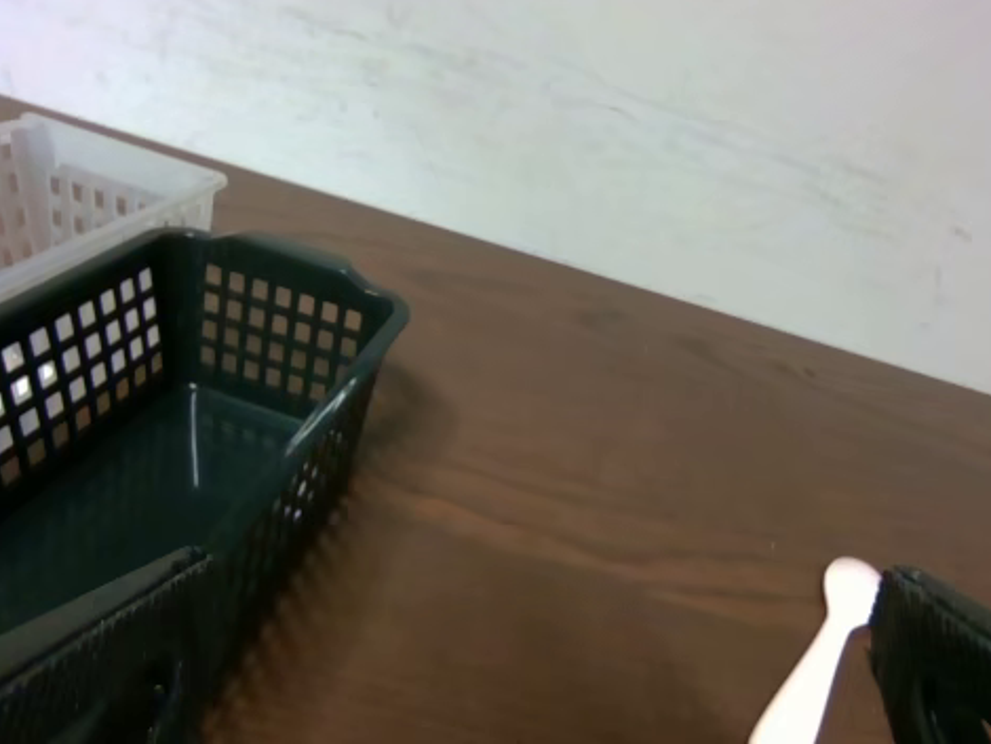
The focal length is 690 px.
<question>How should I move, left or right, to get my gripper in line with the black basket seen at (140, 403)?</question>
<answer>left</answer>
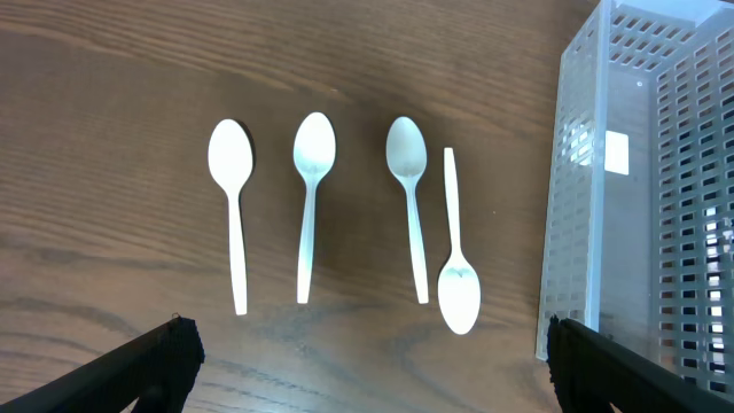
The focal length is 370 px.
<question>How should I move, left or right, to get my gripper in line with the white plastic spoon seen at (231, 150)?</question>
<answer>left</answer>
